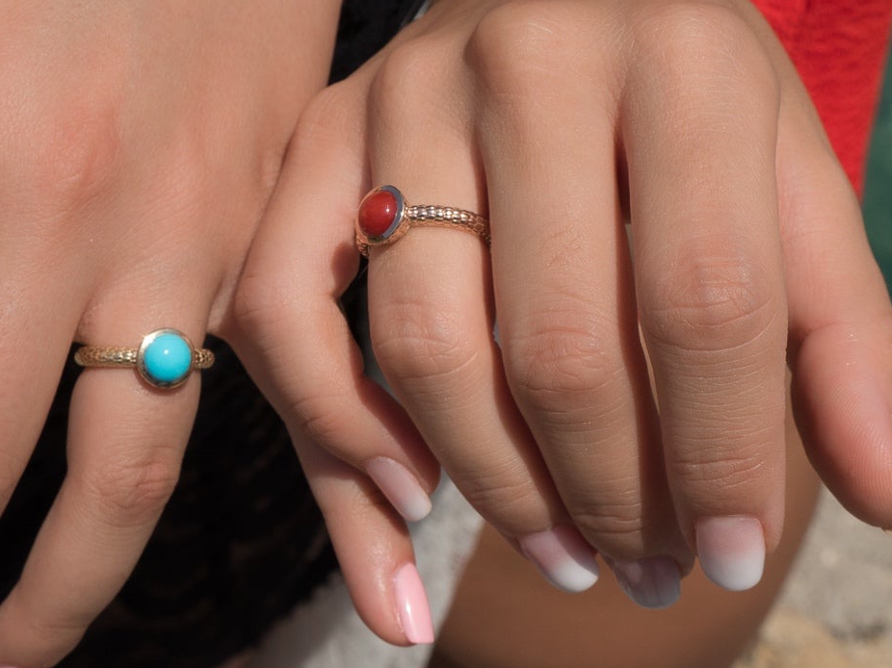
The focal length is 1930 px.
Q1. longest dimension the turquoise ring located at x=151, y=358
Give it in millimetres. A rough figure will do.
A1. roughly 20 millimeters

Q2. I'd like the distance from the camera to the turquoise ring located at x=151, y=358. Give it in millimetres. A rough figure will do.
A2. roughly 269 millimeters

